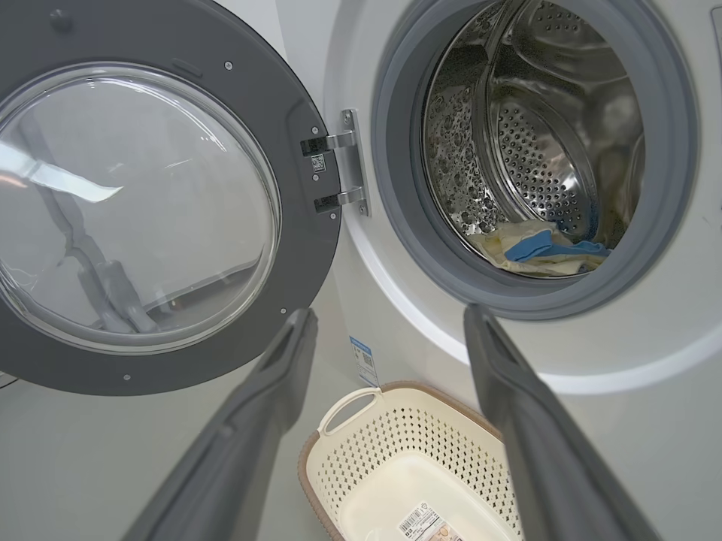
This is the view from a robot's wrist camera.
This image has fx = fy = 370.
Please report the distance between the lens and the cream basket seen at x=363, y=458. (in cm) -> 57.5 centimetres
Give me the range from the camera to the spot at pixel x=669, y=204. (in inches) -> 9.4 inches
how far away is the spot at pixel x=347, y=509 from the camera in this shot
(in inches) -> 21.6 inches
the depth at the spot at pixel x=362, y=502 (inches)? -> 21.9 inches
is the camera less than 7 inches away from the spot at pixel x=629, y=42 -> nope
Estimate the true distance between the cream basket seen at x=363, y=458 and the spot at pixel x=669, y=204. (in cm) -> 52.0 centimetres
